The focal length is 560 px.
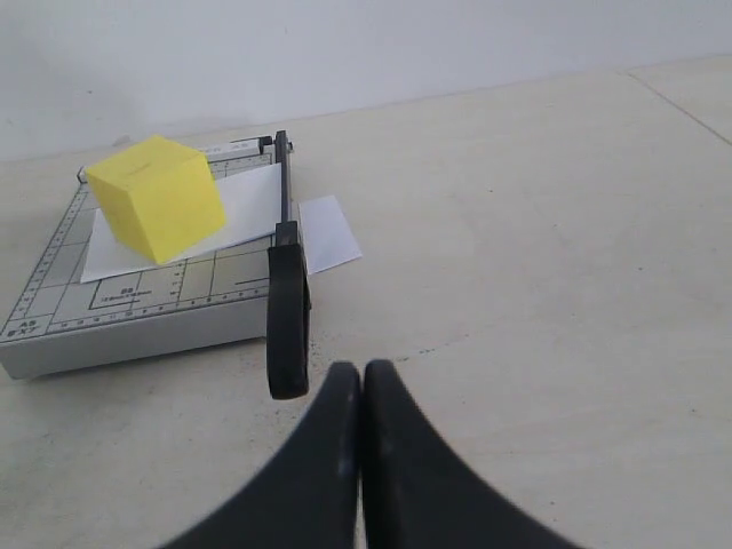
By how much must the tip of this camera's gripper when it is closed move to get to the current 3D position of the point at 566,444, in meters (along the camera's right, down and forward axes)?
(0.103, 0.066, 0.166)

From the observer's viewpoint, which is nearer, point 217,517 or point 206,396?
point 217,517

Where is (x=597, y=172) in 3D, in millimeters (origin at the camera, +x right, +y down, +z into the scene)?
(200, -68, 487)

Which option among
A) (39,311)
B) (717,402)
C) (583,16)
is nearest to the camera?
(717,402)

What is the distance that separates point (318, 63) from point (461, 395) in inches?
17.03

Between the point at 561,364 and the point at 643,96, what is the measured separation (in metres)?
0.390

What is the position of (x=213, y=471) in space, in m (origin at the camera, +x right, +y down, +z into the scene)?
(-0.080, 0.117, 0.300)

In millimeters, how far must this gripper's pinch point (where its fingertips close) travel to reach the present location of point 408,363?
227

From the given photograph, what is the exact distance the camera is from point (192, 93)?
0.632 meters

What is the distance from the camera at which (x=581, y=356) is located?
330 millimetres

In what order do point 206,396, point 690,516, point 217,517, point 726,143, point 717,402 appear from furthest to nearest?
1. point 726,143
2. point 206,396
3. point 717,402
4. point 690,516
5. point 217,517

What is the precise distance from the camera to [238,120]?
2.157 ft

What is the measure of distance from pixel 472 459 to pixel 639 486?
0.077m

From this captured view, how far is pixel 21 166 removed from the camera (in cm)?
64.9

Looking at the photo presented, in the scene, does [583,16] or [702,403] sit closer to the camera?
[702,403]

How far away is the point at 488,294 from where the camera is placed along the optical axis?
38.2 centimetres

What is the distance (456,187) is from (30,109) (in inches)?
18.78

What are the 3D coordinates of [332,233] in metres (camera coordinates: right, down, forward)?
(-0.026, -0.014, 0.463)

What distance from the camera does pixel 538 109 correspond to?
0.600 meters

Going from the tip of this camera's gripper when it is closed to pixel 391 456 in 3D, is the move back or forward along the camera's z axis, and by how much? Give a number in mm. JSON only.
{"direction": "back", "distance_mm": 39}

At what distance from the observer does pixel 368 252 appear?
0.436m

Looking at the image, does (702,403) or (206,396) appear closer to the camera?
(702,403)

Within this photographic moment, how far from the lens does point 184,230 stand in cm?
39.6

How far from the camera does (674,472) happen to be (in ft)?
0.880

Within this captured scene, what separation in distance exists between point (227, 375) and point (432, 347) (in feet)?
0.424

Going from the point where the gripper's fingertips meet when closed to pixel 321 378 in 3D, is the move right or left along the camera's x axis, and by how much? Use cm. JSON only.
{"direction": "left", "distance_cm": 2.5}

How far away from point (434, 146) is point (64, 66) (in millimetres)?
398
